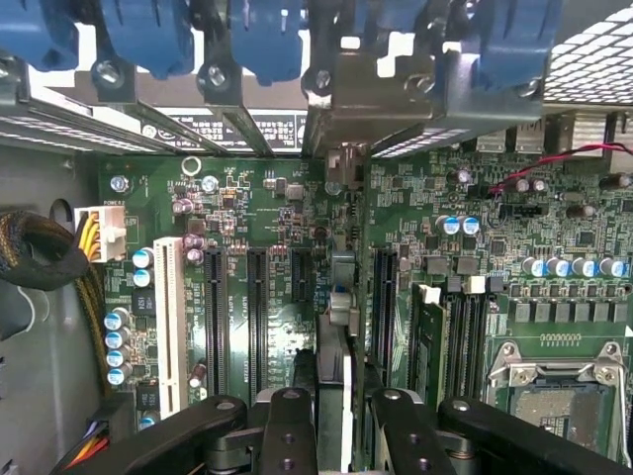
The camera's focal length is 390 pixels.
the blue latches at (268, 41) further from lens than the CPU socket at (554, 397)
No
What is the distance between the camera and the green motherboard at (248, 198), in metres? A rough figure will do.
0.19
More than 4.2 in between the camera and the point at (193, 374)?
Yes
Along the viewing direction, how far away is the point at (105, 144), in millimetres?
141
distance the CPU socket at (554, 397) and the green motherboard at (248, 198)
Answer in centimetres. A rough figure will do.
19
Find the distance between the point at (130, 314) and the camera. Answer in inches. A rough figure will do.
7
